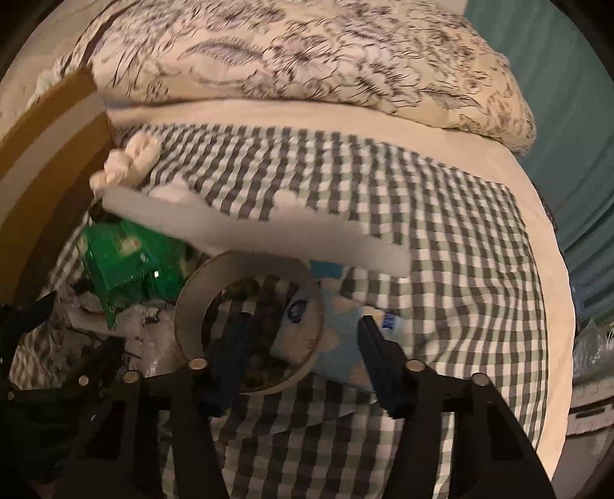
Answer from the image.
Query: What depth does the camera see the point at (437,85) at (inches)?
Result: roughly 9.8 in
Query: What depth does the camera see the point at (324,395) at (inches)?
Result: roughly 5.0 in
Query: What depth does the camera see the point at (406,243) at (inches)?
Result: roughly 7.2 in
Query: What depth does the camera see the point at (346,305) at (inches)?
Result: roughly 5.6 in
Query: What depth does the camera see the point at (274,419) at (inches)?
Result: roughly 4.6 in
